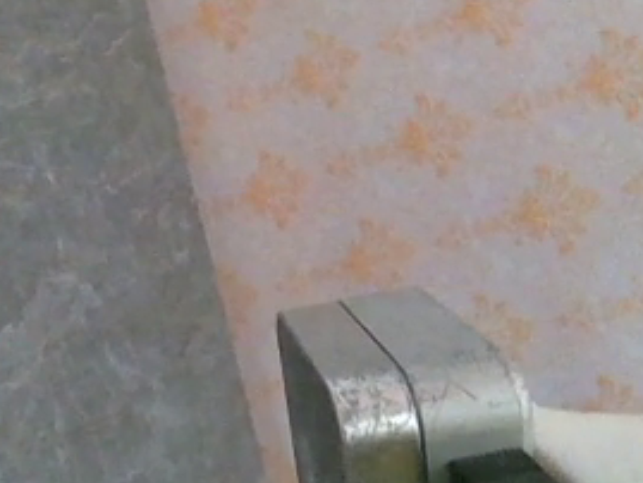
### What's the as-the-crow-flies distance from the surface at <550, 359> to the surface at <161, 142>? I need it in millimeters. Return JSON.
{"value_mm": 296}

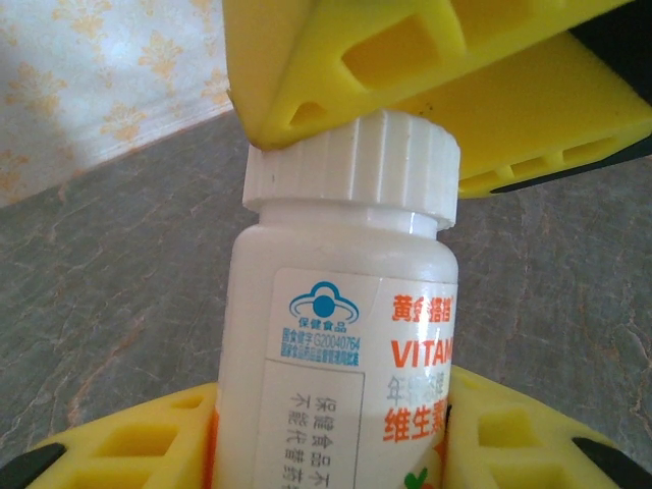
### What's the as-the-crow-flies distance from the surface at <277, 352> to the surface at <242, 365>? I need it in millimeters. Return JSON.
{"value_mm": 8}

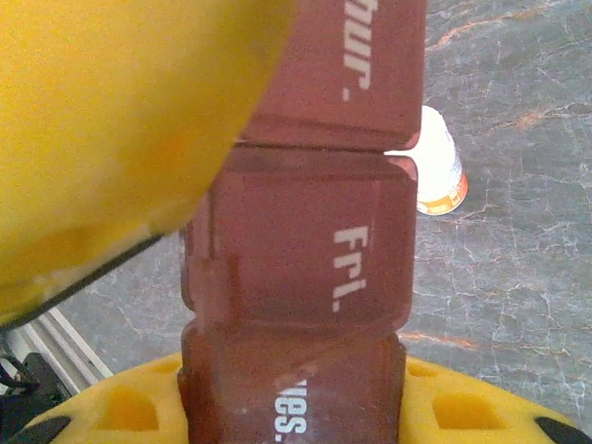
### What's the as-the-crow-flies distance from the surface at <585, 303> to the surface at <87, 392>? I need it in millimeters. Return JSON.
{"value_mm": 266}

